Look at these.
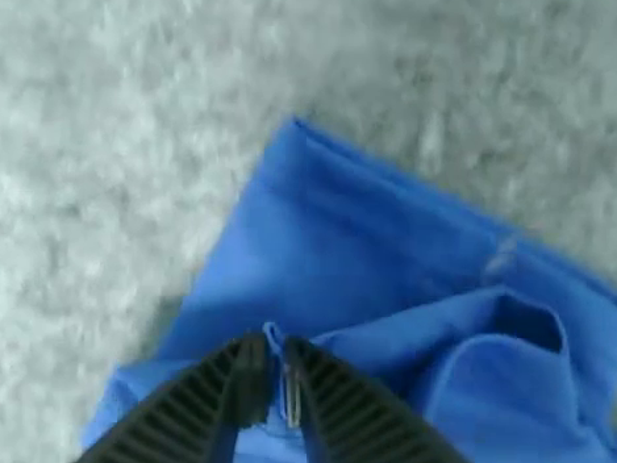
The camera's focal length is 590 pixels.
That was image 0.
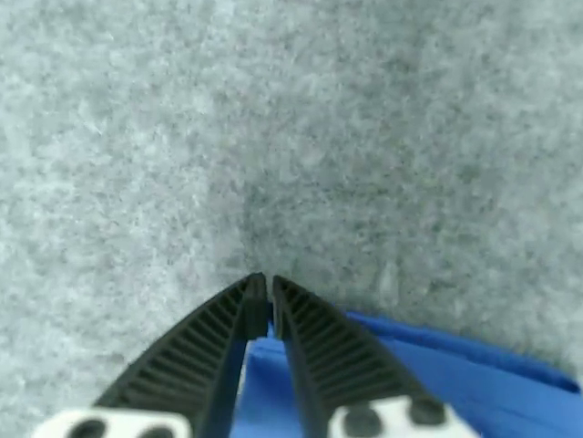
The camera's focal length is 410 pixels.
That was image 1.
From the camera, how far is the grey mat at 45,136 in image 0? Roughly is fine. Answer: The depth is 5 inches.
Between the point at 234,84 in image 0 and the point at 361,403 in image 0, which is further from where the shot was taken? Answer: It would be the point at 234,84 in image 0.
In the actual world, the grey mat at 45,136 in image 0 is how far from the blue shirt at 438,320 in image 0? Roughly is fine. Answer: Close to 4 inches.
